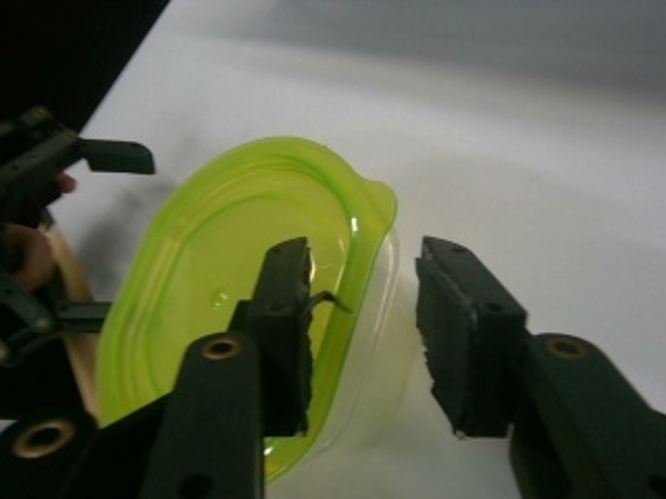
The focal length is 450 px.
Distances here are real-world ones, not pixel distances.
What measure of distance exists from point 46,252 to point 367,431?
0.215 metres

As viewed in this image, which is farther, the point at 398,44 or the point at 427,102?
the point at 398,44

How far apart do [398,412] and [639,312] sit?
77 millimetres

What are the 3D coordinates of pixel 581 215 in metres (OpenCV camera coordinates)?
(0.078, -0.011, 0.142)

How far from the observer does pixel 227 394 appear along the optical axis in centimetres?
6.1

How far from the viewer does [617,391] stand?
0.199 feet

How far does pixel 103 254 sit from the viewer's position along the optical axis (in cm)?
31.8

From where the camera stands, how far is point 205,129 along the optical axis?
0.989 ft

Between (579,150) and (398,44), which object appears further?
(398,44)

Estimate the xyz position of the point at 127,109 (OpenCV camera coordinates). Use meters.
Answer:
(-0.181, -0.124, 0.394)

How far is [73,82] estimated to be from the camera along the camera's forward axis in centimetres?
63.3

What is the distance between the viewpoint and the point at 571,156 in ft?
0.495

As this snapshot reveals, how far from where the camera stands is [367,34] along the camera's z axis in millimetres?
239

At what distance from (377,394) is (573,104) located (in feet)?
0.398

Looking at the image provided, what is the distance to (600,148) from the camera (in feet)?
0.480

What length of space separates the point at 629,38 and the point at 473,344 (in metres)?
0.143

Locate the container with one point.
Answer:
(242,258)

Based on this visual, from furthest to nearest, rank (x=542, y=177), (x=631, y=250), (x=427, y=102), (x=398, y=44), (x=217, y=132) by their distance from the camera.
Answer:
(x=217, y=132)
(x=398, y=44)
(x=427, y=102)
(x=542, y=177)
(x=631, y=250)
